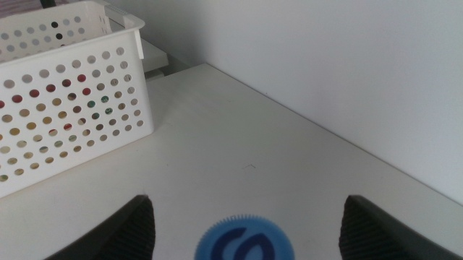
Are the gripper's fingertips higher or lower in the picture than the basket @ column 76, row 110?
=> In the picture, the gripper's fingertips appear lower than the basket @ column 76, row 110.
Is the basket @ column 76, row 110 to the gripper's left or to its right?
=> I'd say left.
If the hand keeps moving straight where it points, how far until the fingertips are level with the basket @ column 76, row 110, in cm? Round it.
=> I'd say 25 centimeters.
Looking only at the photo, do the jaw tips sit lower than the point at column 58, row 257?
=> No.
